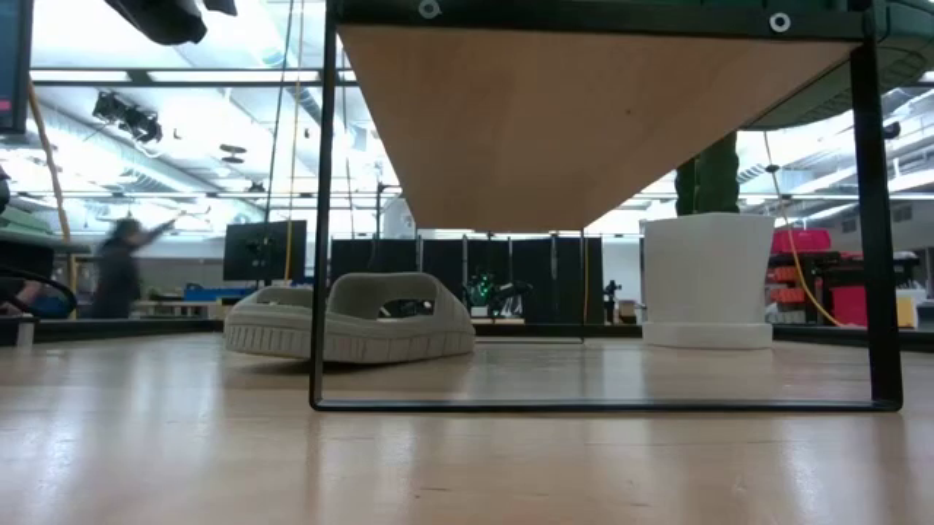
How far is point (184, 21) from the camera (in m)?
0.438
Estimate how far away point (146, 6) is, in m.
0.402
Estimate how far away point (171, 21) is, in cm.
42.6
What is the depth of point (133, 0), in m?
0.396
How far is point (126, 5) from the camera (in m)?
0.402
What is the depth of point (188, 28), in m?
0.449
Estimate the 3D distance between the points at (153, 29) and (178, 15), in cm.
2.8
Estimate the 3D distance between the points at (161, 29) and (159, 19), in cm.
1.5
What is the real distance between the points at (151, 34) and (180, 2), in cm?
5.0
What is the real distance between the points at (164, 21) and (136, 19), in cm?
2.5
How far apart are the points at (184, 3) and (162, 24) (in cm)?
2.7
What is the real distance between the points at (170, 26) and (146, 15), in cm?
2.3
